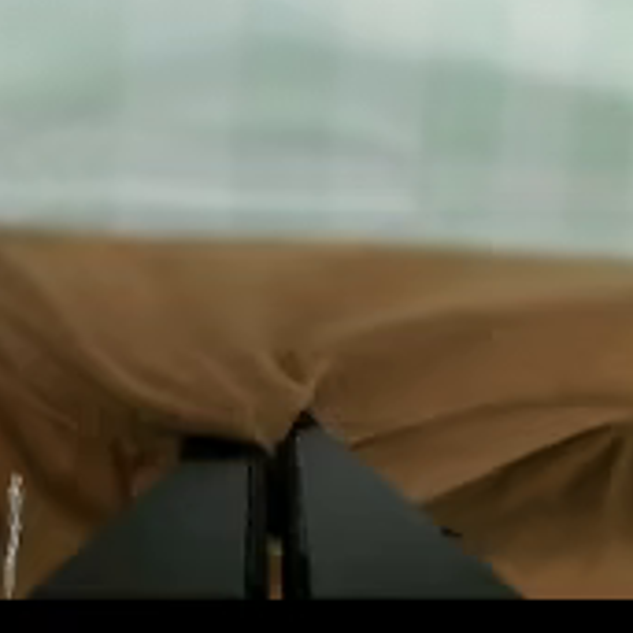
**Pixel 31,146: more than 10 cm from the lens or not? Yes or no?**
yes

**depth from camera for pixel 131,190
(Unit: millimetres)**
approx. 281 mm

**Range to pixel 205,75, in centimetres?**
approx. 29.2 cm

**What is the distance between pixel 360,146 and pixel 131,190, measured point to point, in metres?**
approx. 0.091 m

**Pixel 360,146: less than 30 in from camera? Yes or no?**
yes

